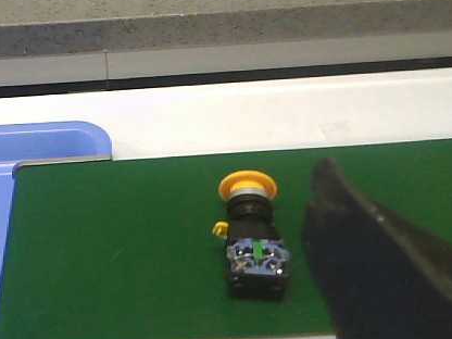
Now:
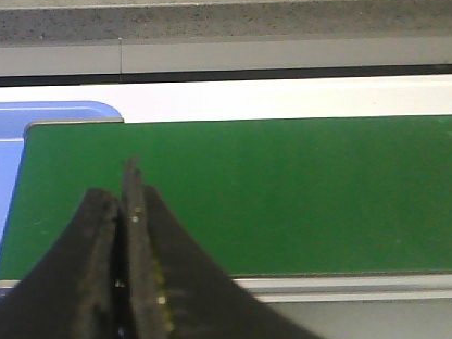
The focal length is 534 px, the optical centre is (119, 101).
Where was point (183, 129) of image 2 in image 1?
[170, 166]
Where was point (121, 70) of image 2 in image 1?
[107, 76]
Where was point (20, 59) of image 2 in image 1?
[4, 71]
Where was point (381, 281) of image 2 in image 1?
out of view
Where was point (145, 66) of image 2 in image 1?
[131, 73]
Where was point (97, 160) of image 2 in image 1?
[86, 207]
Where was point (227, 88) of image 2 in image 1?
[214, 92]
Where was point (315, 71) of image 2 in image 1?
[302, 70]
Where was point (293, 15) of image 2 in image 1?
[280, 21]
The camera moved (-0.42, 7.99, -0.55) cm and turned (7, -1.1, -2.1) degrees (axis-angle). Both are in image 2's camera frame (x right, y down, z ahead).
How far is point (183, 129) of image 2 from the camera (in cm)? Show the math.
Same point in image 1: (170, 166)
Lens distortion: small
Without the rotation = (170, 166) rotated by (-7, 1.1, 2.1) degrees = (178, 236)
Shift in y = 236 - 129 = 107 px
Pixels from centre = 236 - 101 = 135 px
Depth = (focal length * move down - pixels from centre * move ahead) / shift = (534 * 7.99 - 135 * (-0.55)) / 107 = (4266.66 - (-74.25)) / 107 = 4340.91 / 107 = 40.6 cm
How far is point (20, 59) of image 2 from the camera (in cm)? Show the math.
Same point in image 1: (4, 71)
Lens distortion: small
Without the rotation = (4, 71) rotated by (-7, 1.1, 2.1) degrees = (15, 132)
Shift in y = 132 - 59 = 73 px
Pixels from centre = 132 - 101 = 31 px
Depth = (focal length * move down - pixels from centre * move ahead) / shift = (534 * 7.99 - 31 * (-0.55)) / 73 = (4266.66 - (-17.05)) / 73 = 4283.71 / 73 = 58.7 cm
